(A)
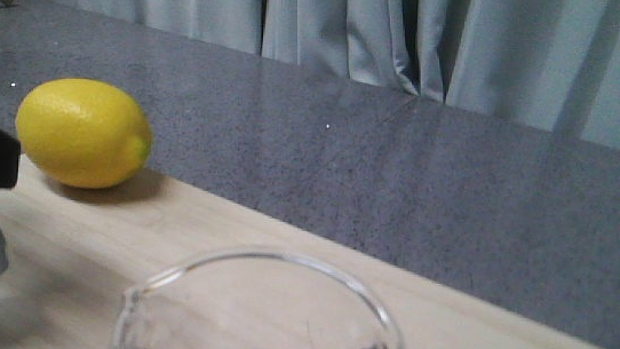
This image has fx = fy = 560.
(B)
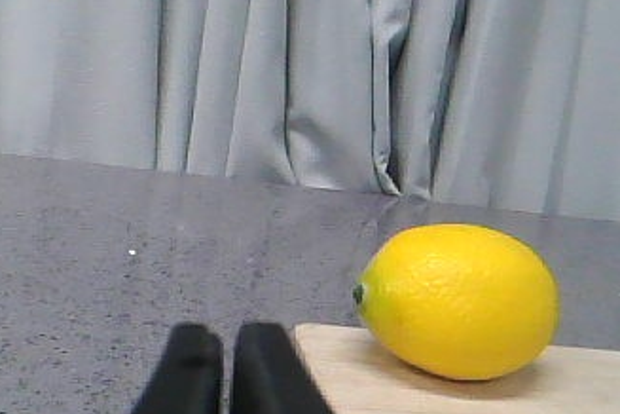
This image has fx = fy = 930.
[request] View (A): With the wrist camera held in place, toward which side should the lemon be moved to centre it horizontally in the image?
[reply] right
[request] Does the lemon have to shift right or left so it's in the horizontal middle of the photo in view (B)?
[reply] left
